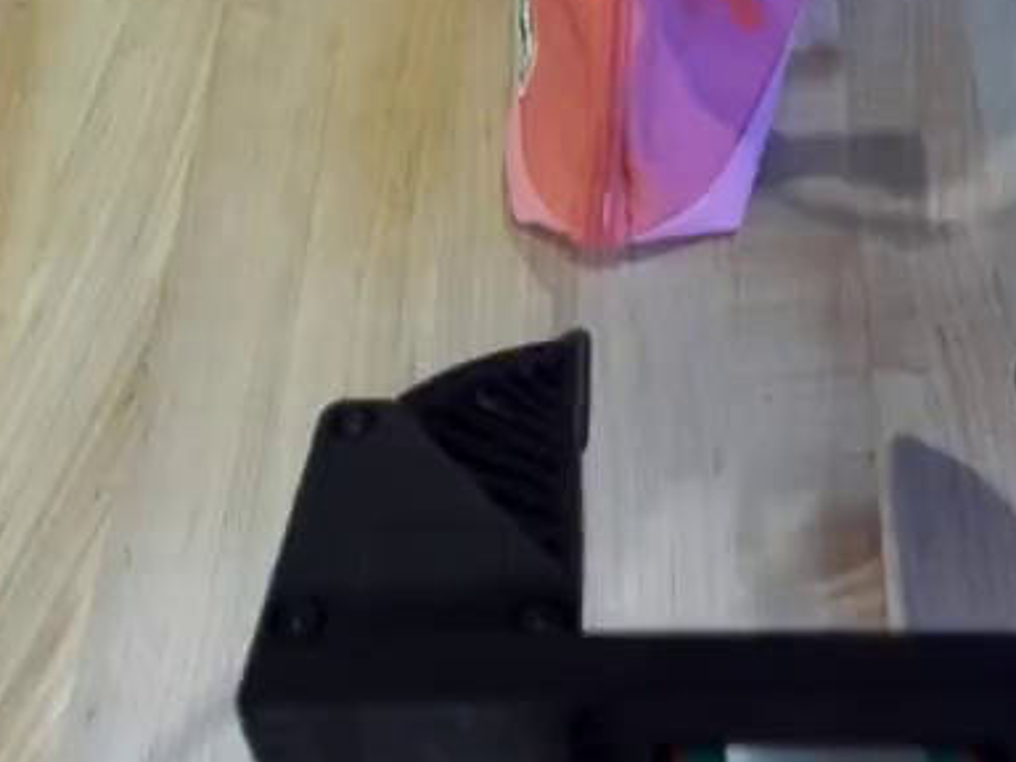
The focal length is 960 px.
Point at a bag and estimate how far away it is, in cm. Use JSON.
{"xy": [652, 33], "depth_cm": 25.9}
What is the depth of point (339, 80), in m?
0.347
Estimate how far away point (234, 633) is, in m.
0.275
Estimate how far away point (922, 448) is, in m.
0.290
